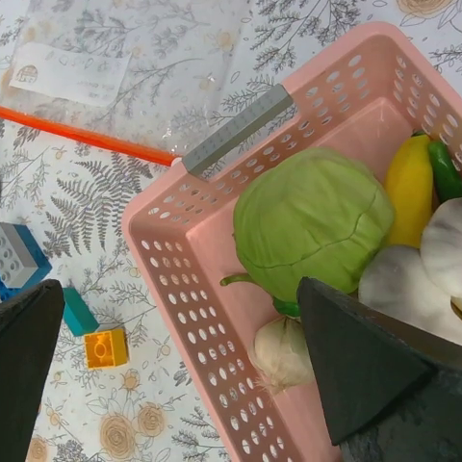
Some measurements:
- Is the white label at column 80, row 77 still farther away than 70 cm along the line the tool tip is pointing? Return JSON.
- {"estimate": false}
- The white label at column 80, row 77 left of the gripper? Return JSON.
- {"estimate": true}
